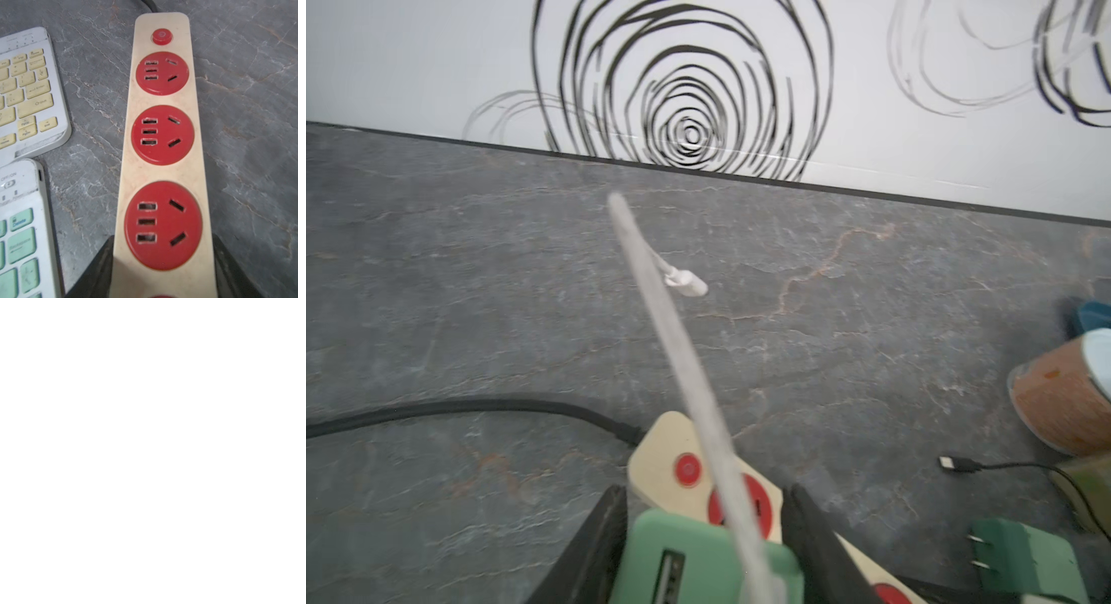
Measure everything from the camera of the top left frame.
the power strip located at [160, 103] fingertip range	7.8 cm
